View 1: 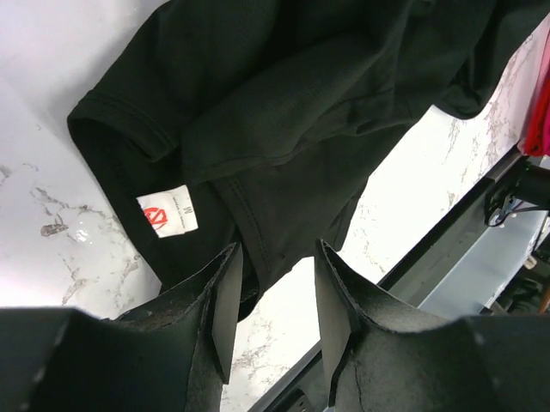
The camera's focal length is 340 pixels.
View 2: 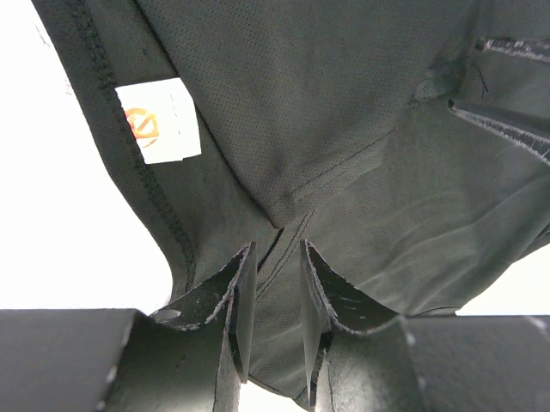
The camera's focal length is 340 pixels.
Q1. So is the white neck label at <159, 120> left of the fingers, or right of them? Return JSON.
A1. {"answer": "left"}

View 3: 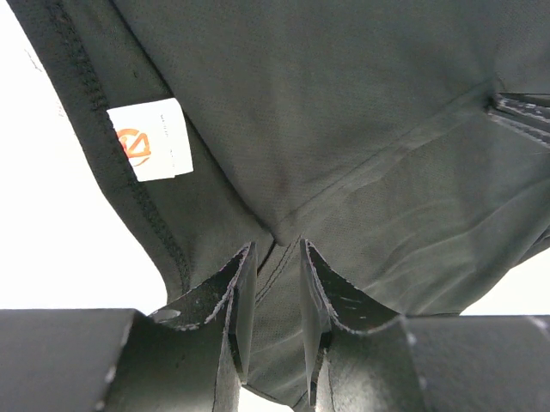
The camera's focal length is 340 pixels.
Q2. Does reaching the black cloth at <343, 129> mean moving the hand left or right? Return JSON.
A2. {"answer": "right"}

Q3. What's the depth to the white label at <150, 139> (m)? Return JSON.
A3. {"answer_m": 0.130}

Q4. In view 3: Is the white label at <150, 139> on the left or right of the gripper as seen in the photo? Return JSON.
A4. {"answer": "left"}

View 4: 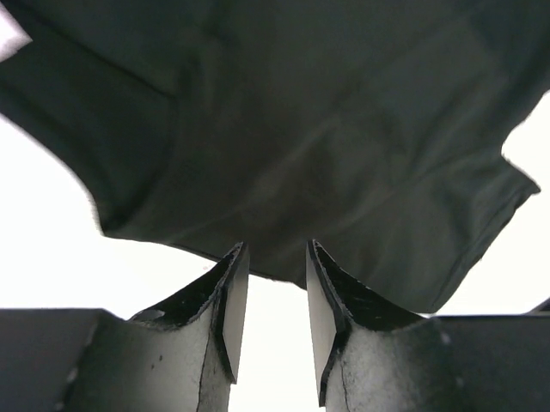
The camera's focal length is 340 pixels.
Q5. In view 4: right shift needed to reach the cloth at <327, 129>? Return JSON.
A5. {"answer": true}

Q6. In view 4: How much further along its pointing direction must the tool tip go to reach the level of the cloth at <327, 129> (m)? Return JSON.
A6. {"answer_m": 0.079}

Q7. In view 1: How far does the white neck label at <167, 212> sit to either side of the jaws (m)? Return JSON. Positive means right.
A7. {"right_m": -0.059}

